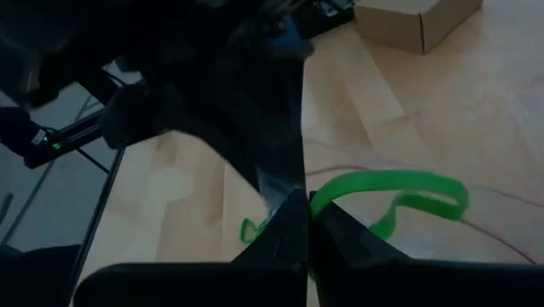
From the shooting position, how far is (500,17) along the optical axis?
320 millimetres

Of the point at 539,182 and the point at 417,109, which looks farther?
the point at 417,109

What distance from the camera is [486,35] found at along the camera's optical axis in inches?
12.28

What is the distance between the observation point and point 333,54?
0.41m

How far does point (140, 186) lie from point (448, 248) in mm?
378

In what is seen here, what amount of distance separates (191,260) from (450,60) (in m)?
0.35

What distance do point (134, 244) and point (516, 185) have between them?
38.4 centimetres

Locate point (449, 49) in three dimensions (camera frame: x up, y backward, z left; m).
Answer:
(0.118, -0.324, -0.200)

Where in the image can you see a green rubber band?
[391, 194]

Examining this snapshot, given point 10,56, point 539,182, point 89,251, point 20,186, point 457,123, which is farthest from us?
point 20,186

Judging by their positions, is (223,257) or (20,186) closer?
(223,257)

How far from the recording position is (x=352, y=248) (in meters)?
0.06

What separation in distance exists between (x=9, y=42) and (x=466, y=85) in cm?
33.8

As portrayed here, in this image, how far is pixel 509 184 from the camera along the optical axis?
0.21m

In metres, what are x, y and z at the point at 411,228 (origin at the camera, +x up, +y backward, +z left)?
(-0.059, -0.227, -0.110)

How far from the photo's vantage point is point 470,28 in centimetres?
32.8

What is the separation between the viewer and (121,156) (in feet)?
1.63

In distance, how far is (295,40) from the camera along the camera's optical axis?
0.13 meters
